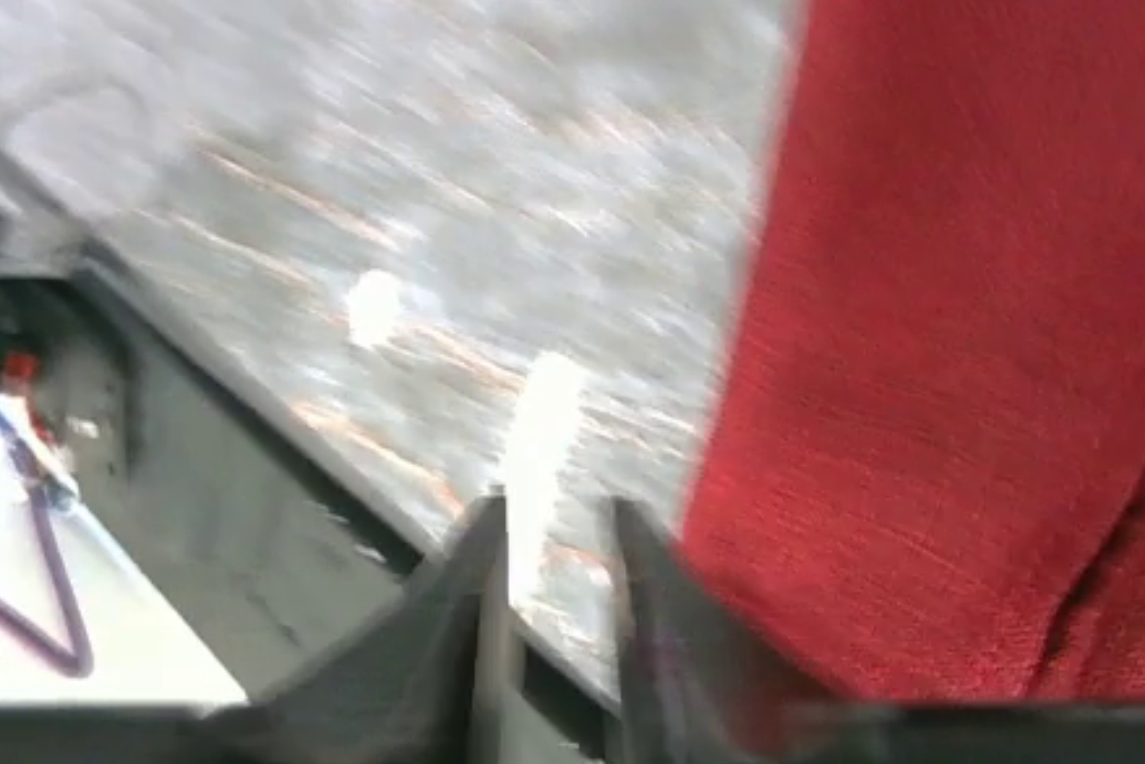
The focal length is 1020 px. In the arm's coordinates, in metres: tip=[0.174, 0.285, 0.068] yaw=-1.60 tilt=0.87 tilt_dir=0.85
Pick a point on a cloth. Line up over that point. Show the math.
Cloth: at (1062, 434)
Going straight down, the gripper lands at: (749, 422)
Offset right in the picture ≈ 0.054 m
Offset up in the picture ≈ 0.014 m
Picture right, in the arm's axes = (cos(yaw), sin(yaw)) = (cos(-1.60), sin(-1.60)) = (-0.029, -1.000)
Picture up, in the arm's axes = (-sin(yaw), cos(yaw)) = (1.000, -0.029)
Move = offset right × picture right + offset up × picture up = 0.054 × (-0.029, -1.000) + 0.014 × (1.000, -0.029) = (0.012, -0.054) m
Goal = tip + move = (0.174, 0.285) + (0.012, -0.054) = (0.186, 0.231) m
Distance to move = √(0.012² + (-0.054)²) = 0.055 m
Lined up already (within 0.02 m)? 0.055 ≥ 0.02, so no
